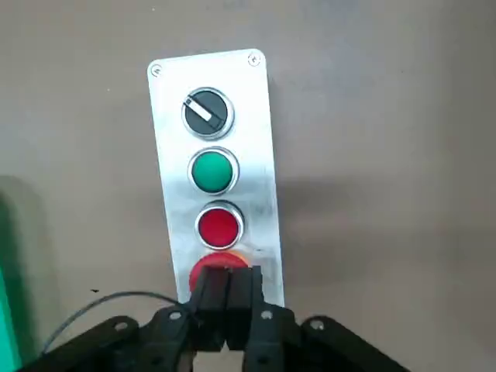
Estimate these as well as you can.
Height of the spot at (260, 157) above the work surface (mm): 69
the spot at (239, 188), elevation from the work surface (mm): 70
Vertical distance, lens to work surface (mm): 249
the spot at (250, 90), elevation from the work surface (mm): 69
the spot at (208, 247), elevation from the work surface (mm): 78
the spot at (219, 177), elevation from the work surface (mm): 77
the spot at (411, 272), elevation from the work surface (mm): 0
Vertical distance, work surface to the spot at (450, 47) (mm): 0
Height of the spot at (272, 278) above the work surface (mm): 70
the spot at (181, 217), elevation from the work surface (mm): 71
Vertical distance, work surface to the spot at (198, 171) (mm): 76
